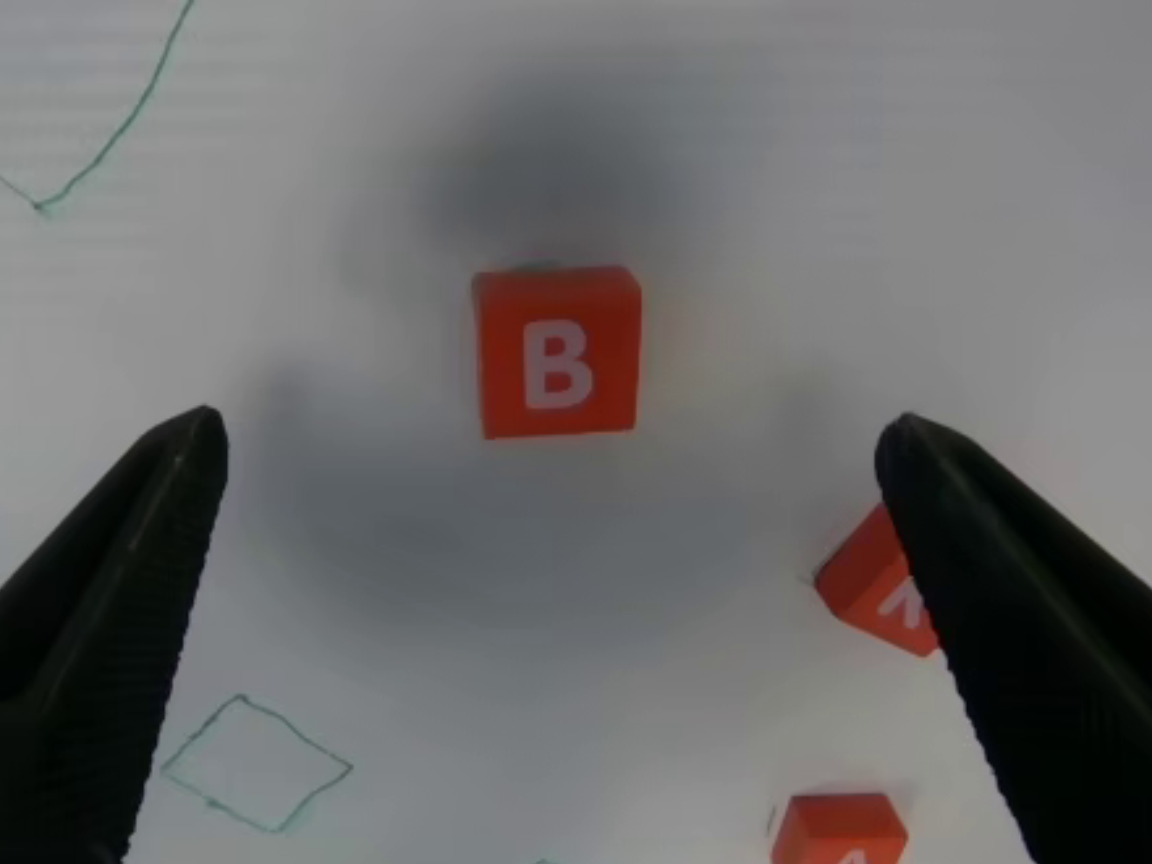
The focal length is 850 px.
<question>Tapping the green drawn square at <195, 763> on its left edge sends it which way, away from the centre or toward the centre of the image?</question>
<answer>Toward the centre</answer>
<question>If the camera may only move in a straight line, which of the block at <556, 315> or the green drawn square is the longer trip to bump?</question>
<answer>The green drawn square</answer>
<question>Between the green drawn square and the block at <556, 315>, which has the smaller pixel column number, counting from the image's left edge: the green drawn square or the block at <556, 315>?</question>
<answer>The green drawn square</answer>
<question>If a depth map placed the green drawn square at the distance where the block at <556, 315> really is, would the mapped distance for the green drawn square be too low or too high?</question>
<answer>Too low</answer>
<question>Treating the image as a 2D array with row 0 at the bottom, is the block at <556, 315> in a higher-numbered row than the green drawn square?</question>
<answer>Yes</answer>
